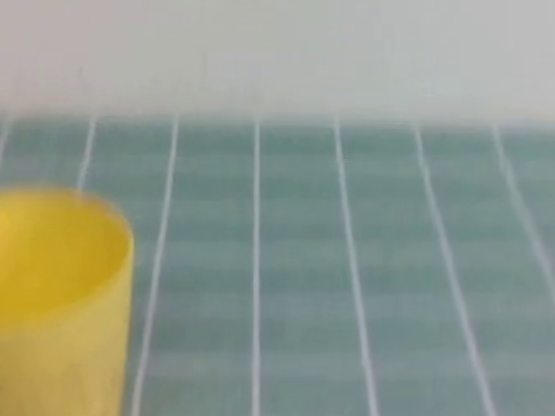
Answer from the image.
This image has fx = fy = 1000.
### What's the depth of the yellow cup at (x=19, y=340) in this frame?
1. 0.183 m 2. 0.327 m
2

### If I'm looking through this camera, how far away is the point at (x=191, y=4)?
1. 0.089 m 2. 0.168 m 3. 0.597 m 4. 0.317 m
3

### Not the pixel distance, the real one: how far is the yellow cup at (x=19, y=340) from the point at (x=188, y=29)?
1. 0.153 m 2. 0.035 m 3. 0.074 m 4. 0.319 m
4

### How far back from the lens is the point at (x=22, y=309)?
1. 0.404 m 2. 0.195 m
1

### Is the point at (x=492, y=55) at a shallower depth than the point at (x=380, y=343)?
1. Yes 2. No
2

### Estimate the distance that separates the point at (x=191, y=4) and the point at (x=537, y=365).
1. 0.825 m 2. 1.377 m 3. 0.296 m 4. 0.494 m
3

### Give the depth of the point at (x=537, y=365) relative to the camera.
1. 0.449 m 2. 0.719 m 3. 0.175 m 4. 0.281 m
1

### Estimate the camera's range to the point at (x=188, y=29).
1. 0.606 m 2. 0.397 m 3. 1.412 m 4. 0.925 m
1

